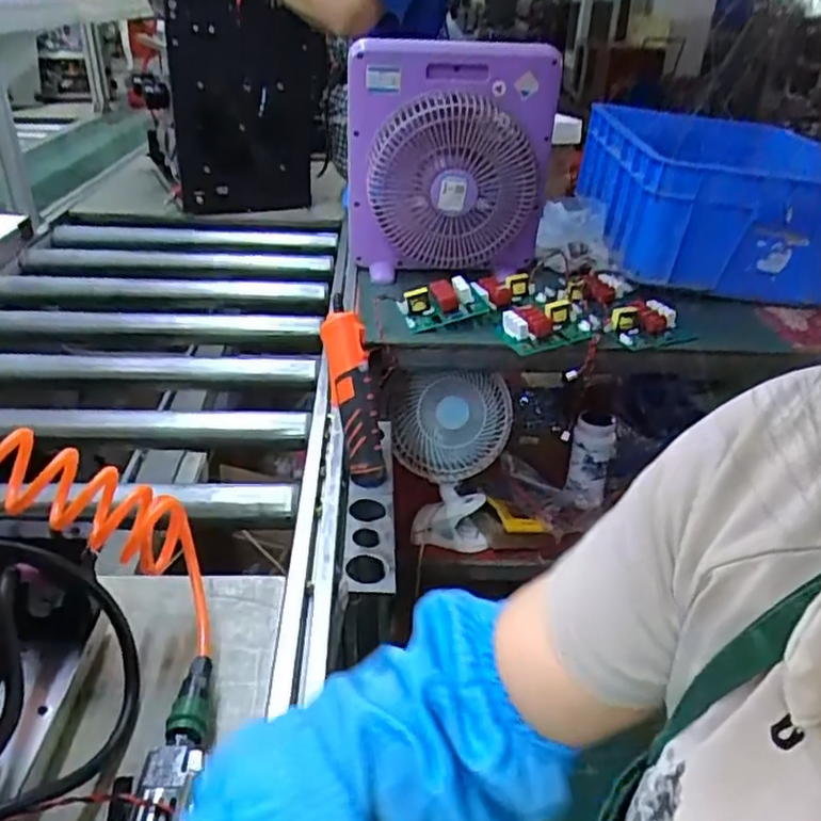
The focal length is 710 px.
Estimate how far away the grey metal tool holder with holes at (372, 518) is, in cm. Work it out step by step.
Opposite edges: (381, 421), (381, 594)
Actual size across the view: about 18.9 cm
Size in pixels = 594 - 421 = 173 px
Distance = focal length * actual size / size in pixels = 710 * 18.9 / 173 = 77.6 cm
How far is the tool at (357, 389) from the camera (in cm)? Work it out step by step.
Opposite edges: (335, 295), (368, 486)
Actual size across the view: about 21.5 cm
Size in pixels = sqrt((368 - 335)^2 + (486 - 295)^2) = 194 px
Distance = focal length * actual size / size in pixels = 710 * 21.5 / 194 = 78.7 cm
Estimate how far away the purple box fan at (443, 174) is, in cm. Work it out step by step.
Opposite edges: (454, 40), (454, 270)
Actual size across the view: about 36.8 cm
Size in pixels = 270 - 40 = 230 px
Distance = focal length * actual size / size in pixels = 710 * 36.8 / 230 = 113.6 cm
